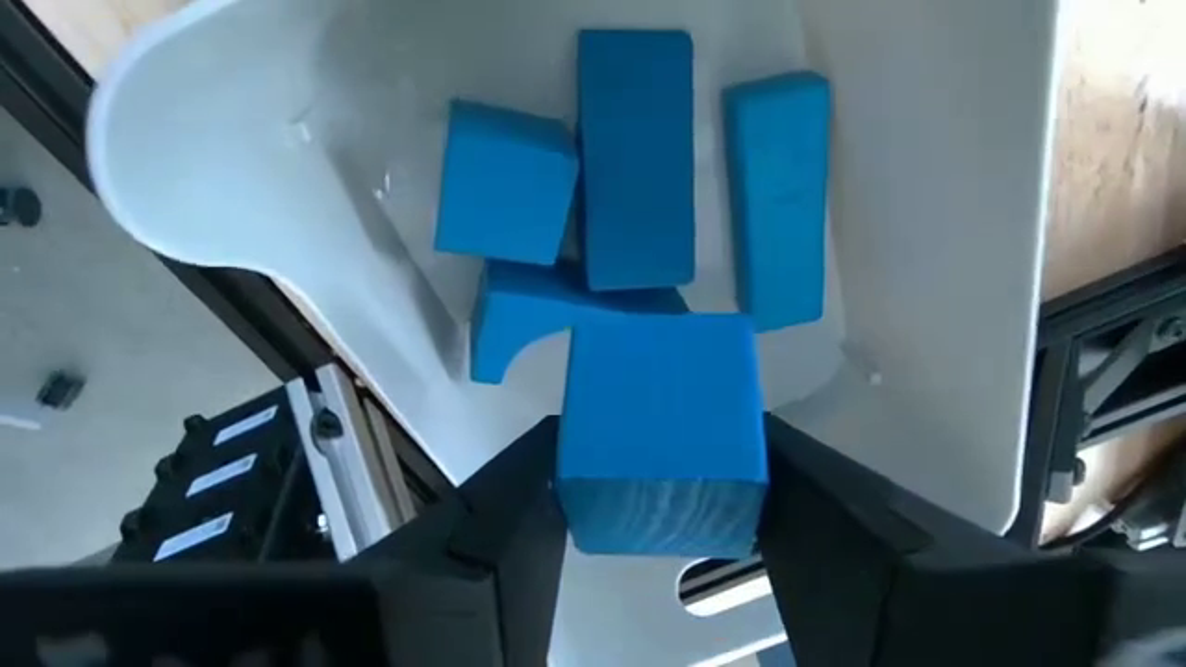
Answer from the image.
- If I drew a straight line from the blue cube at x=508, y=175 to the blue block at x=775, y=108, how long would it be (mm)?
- 71mm
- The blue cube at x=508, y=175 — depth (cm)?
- 13.7cm
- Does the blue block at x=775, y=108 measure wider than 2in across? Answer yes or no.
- no
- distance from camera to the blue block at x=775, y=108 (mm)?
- 153mm
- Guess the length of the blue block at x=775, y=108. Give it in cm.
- 7.3cm
